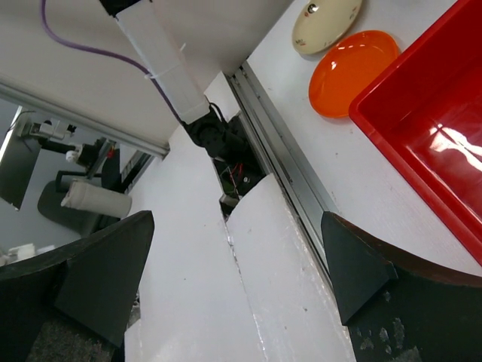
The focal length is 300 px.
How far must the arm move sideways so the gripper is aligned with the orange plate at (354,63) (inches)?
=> Right by 6.9 in
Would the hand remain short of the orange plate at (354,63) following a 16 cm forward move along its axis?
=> Yes
